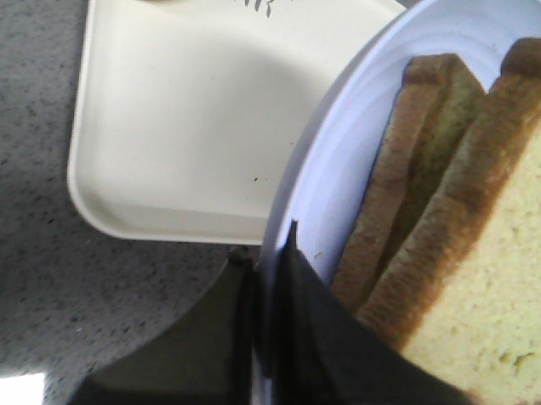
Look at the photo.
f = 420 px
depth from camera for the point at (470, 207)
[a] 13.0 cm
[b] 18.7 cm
a
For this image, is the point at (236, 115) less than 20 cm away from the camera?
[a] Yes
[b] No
b
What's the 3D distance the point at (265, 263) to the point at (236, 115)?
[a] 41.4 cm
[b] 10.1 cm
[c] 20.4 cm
c
